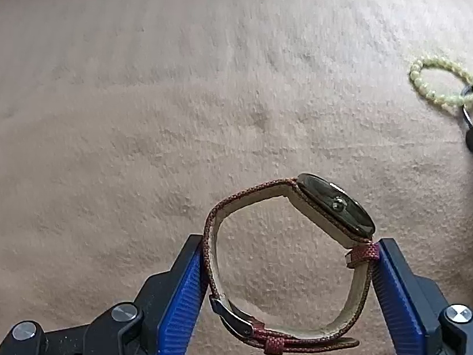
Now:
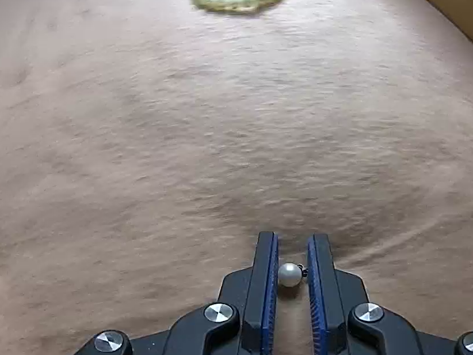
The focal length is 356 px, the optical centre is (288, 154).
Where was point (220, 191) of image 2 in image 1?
[452, 269]
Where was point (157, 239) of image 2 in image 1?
hidden
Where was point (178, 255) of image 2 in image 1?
hidden
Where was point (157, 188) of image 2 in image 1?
[414, 262]
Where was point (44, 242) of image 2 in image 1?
[326, 294]
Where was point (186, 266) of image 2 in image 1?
hidden
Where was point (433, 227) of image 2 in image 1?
out of view
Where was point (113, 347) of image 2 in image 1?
on the gripper
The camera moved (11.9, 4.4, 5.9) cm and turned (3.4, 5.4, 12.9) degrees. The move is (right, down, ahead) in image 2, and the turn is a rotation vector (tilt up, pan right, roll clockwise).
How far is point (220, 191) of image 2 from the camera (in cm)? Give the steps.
Match in image 1: (452, 269)
Lens distortion: too large to triangulate
Depth by eye ≈ 13.2 cm
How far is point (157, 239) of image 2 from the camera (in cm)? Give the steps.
Match in image 1: hidden, so can't triangulate
Depth by eye ≈ 12.0 cm
